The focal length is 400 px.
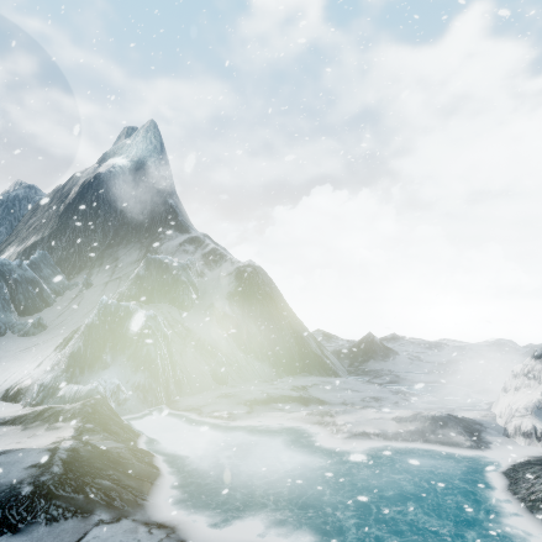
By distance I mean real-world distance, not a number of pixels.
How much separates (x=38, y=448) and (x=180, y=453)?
4.53 meters

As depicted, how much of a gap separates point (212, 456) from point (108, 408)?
17.9ft

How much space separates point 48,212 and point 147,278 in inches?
872

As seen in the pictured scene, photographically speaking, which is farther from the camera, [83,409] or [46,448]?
[83,409]

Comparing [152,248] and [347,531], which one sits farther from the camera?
[152,248]

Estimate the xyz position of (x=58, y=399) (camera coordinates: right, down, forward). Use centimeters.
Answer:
(-982, 602, 1788)

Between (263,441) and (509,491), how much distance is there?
8620 mm

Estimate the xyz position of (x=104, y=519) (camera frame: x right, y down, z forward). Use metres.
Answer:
(-3.47, 5.18, 7.71)

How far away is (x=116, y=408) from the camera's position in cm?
1862

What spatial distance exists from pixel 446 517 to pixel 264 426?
9205 mm

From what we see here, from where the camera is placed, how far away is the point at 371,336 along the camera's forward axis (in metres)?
45.7

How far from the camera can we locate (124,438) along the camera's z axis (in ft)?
44.8

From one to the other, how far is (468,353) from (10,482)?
2128 inches

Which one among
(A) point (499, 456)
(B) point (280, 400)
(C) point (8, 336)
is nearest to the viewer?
(A) point (499, 456)

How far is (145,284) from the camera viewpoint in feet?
104

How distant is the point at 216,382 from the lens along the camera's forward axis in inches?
1009

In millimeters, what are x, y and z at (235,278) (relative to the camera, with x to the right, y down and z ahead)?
(-3307, 908, 37068)

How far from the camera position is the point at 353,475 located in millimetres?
11322

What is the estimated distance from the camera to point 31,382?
21.2 meters

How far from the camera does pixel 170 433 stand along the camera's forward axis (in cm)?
1622

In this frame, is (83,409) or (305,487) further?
(83,409)

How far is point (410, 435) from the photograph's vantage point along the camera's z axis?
47.8 ft

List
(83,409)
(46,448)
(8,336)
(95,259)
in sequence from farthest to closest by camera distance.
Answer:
(95,259)
(8,336)
(83,409)
(46,448)
